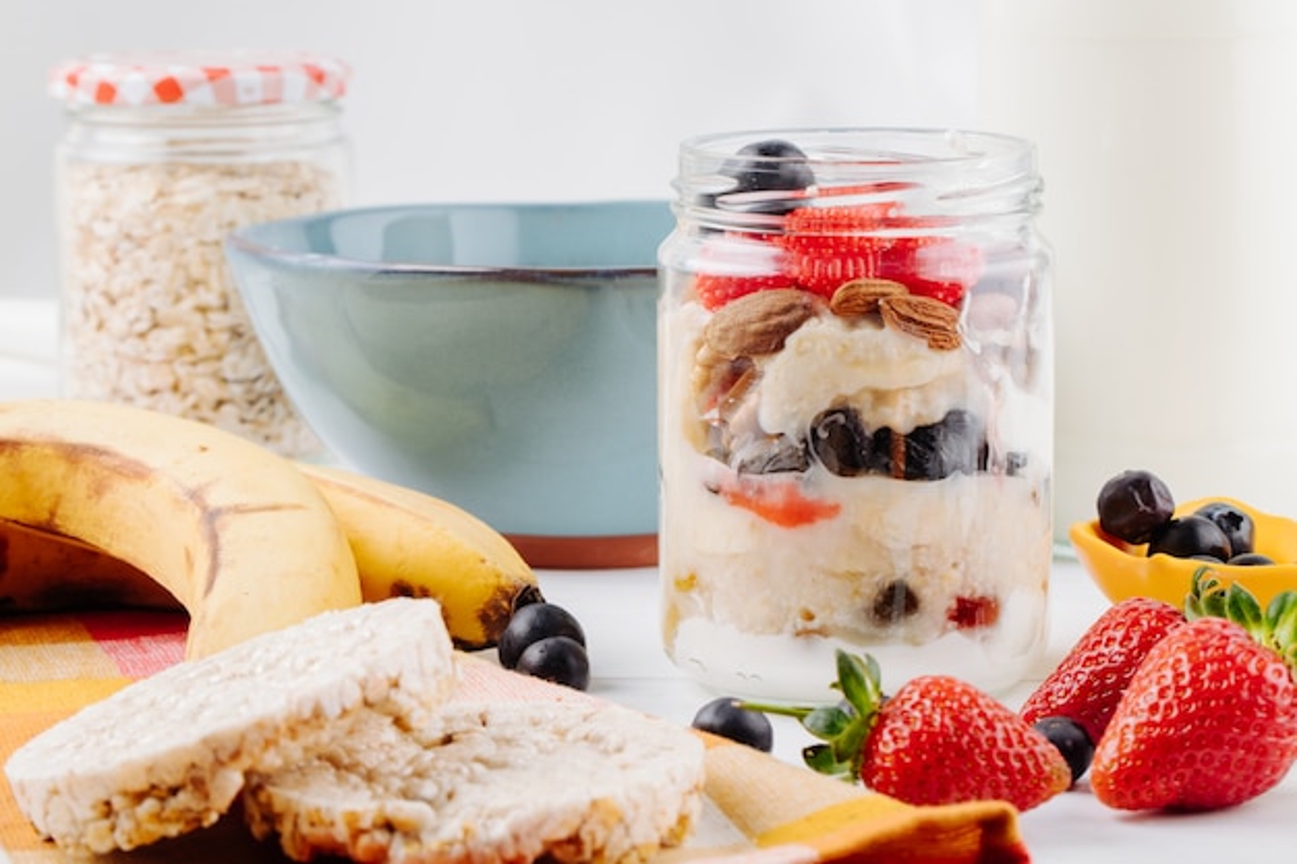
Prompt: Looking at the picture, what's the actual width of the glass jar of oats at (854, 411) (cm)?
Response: 7.6 centimetres

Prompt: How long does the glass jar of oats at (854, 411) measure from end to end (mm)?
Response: 112 millimetres

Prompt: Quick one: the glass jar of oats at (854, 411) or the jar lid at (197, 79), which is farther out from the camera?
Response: The jar lid

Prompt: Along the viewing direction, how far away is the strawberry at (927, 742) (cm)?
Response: 58.3 centimetres

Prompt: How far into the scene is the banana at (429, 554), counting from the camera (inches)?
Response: 27.7 inches

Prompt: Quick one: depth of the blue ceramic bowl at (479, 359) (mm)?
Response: 773 millimetres

